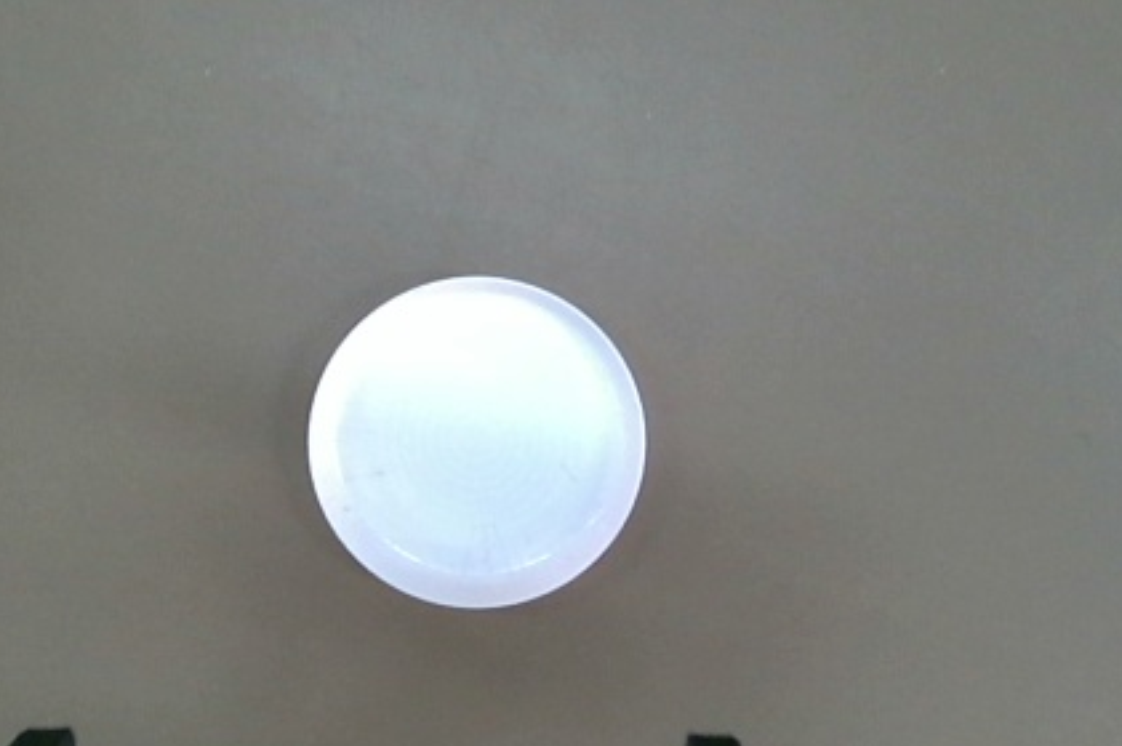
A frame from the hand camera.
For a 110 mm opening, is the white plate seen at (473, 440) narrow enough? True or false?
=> False
